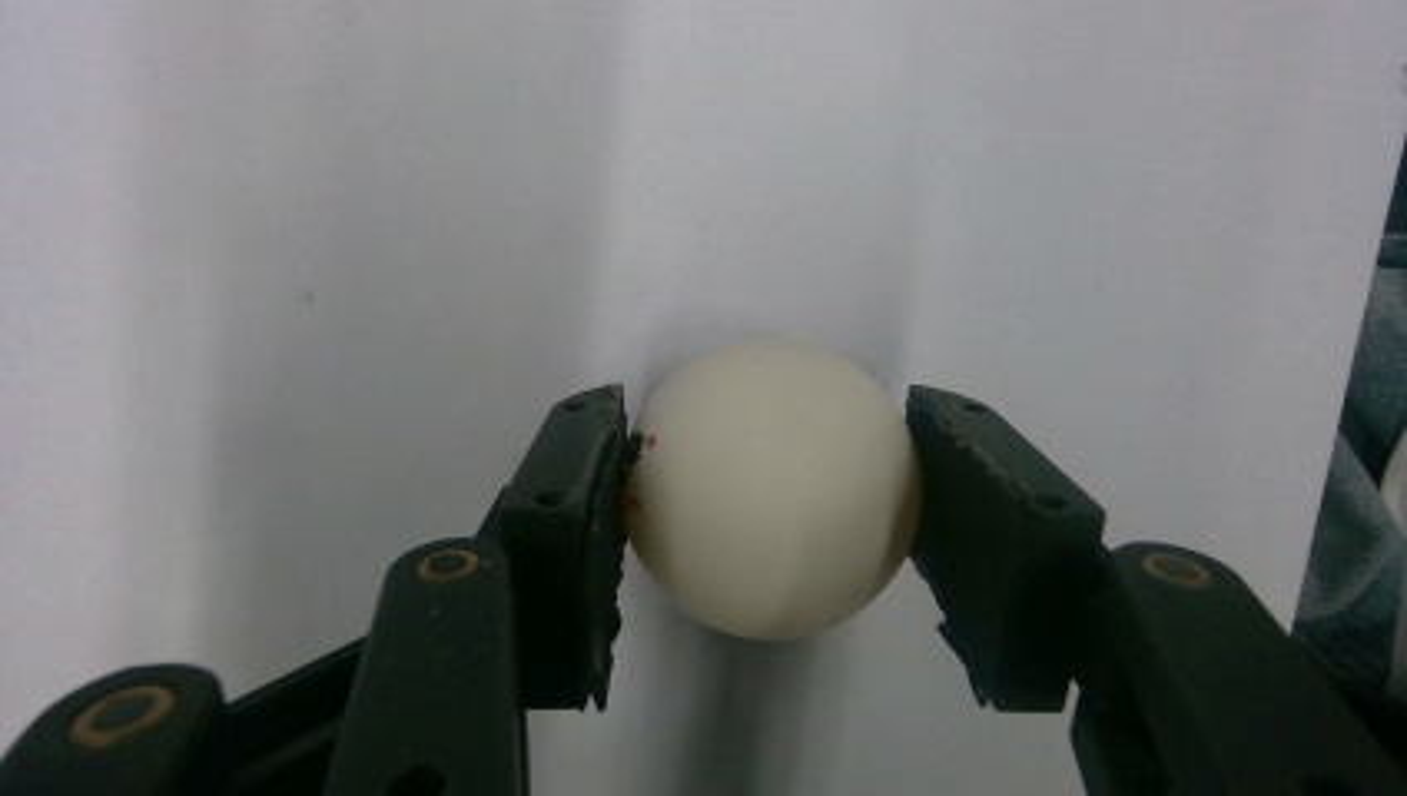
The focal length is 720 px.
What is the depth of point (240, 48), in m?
0.11
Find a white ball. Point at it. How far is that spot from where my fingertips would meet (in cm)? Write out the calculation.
Where the fingertips would meet: at (765, 446), depth ≈ 11.4 cm
White ball: at (774, 479), depth ≈ 7.6 cm
Forward = object depth - fingertip depth = 7.6 - 11.4 = -3.8 cm
Right of the fingertips ≈ -0.2 cm
Down from the fingertips ≈ 0.1 cm
Distance = sqrt(forward^2 + right^2 + down^2) = sqrt((-3.8)^2 + (-0.2)^2 + 0.1^2) = 3.8 cm
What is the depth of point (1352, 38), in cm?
11.3
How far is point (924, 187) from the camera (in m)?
0.12
